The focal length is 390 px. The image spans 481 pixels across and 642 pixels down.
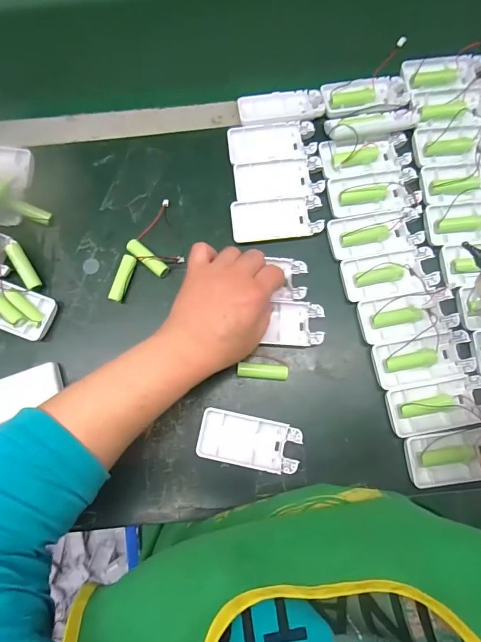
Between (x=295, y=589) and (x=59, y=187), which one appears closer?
(x=295, y=589)

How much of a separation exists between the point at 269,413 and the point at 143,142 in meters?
0.328

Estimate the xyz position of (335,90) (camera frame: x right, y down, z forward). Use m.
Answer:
(0.108, -0.261, 0.439)

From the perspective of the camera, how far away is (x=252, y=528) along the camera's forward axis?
258 millimetres

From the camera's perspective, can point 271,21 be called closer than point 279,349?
No

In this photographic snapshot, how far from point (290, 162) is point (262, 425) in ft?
0.925

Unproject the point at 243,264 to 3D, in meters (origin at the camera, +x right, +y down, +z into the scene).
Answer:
(0.002, -0.051, 0.344)

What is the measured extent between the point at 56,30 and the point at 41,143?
0.609 ft

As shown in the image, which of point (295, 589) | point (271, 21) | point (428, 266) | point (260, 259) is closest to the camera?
point (295, 589)

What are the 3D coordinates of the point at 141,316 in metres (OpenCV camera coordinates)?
(-0.104, -0.005, 0.403)

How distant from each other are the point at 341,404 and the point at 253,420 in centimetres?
8.7

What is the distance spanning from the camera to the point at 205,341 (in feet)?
1.020

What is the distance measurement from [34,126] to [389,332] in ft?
1.470

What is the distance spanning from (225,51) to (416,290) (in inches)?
17.59

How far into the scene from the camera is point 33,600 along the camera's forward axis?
233mm

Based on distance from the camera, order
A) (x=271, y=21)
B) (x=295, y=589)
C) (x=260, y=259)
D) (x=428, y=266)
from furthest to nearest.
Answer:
(x=271, y=21)
(x=428, y=266)
(x=260, y=259)
(x=295, y=589)

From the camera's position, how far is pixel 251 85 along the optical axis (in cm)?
59.7

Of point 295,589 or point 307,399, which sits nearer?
point 295,589

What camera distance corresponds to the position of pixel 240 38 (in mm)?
559

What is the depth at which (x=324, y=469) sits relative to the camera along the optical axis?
37.3cm

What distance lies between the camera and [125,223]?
1.377 feet

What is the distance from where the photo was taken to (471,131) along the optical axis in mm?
419

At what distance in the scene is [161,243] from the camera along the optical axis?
1.336 feet
